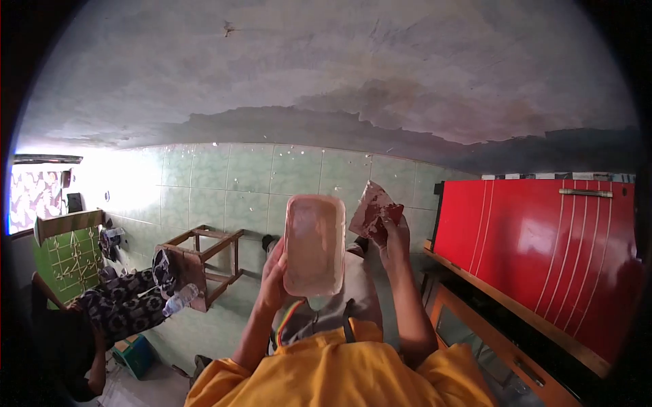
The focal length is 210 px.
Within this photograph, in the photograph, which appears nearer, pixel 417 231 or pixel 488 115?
pixel 488 115

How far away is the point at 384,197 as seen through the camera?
1.528ft

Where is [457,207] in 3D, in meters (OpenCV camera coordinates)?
(0.646, -0.019, 0.918)

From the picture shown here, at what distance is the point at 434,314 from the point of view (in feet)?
3.584

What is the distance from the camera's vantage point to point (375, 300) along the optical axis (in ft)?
2.007

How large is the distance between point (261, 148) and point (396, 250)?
3.444ft

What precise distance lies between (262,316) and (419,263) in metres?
1.157

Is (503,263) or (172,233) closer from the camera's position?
(503,263)

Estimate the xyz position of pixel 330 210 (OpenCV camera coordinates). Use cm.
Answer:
(0.2, -0.2, 46.3)

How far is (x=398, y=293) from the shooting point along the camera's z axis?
1.300 ft

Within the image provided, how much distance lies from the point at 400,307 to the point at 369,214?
215 millimetres

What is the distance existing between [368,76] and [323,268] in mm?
430

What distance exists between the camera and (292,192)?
1201mm

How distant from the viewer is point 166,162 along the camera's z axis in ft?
3.704

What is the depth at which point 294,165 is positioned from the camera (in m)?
1.184

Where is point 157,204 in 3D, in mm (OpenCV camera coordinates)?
(-1283, -53, 1154)

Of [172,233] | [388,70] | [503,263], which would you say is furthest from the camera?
[172,233]

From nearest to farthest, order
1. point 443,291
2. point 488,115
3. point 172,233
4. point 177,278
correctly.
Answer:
point 488,115 → point 177,278 → point 443,291 → point 172,233

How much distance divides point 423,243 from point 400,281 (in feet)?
3.245

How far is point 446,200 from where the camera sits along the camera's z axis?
1.043 m

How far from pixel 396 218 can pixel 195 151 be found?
1.313m

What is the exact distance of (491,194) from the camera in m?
0.677
